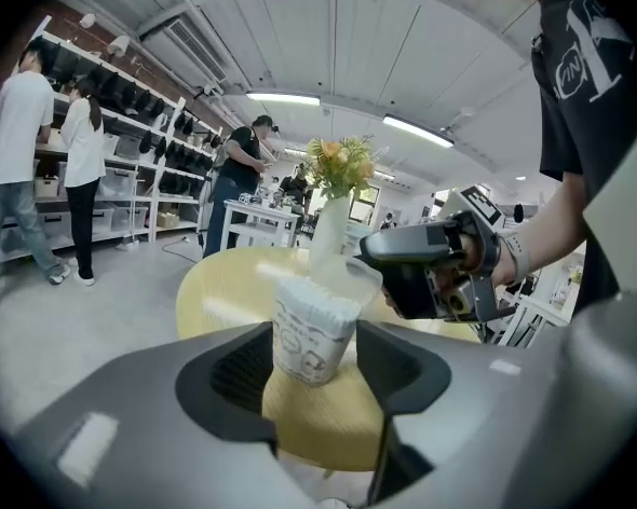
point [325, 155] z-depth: 0.9 ft
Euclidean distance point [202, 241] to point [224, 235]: 1.5 ft
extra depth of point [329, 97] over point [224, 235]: 2.3 ft
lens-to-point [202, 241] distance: 5.2 ft
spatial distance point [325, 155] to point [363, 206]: 17.8 ft
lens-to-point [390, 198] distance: 17.4 ft
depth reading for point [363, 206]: 17.3 ft
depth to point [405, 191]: 17.2 ft
